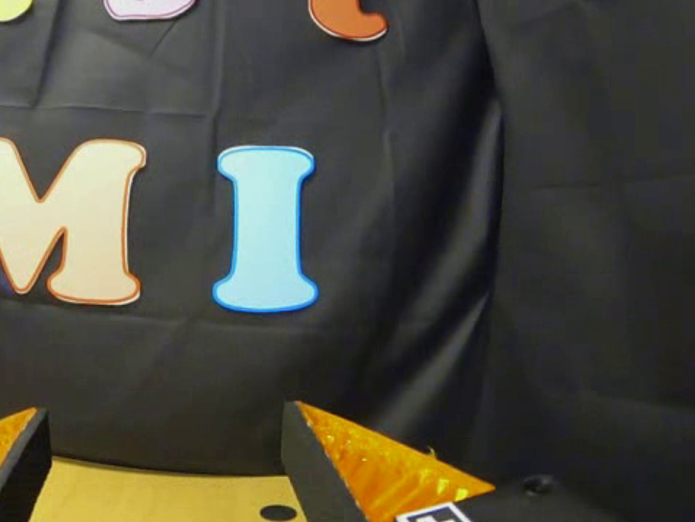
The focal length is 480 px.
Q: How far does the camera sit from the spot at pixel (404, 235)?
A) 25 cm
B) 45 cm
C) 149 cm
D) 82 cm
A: D
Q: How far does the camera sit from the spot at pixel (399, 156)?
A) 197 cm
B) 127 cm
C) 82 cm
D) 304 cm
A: C
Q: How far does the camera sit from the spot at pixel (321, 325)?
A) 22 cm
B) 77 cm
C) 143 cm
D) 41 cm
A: B
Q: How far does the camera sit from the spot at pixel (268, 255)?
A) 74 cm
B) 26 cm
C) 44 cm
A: A
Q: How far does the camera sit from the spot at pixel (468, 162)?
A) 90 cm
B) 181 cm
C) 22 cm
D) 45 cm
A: A
